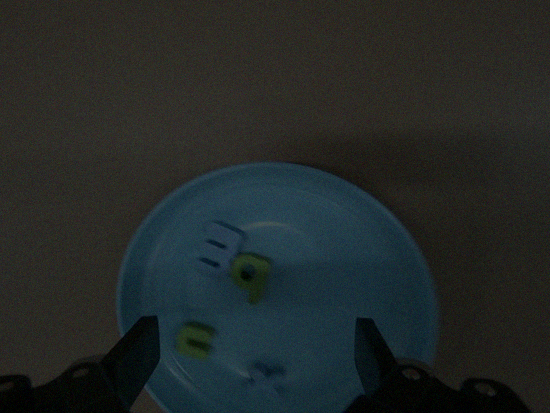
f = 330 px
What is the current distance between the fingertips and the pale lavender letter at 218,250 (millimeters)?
About 71 mm

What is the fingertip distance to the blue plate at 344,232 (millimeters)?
About 86 mm

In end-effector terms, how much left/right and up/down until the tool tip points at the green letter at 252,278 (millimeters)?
Left 7 mm; up 12 mm

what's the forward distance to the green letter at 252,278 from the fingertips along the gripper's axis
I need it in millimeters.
About 57 mm

